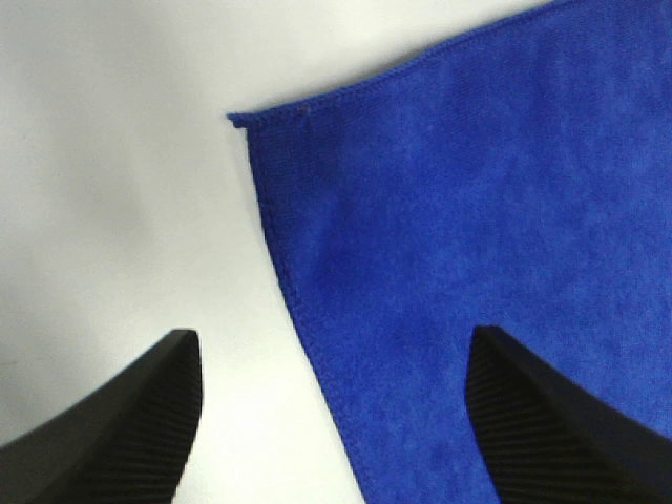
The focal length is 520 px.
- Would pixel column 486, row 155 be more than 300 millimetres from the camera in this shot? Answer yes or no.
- no
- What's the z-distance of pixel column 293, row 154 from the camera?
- 176 millimetres
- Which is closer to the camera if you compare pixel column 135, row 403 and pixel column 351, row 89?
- pixel column 135, row 403
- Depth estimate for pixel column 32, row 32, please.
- 143 millimetres
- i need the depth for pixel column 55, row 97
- 147 millimetres
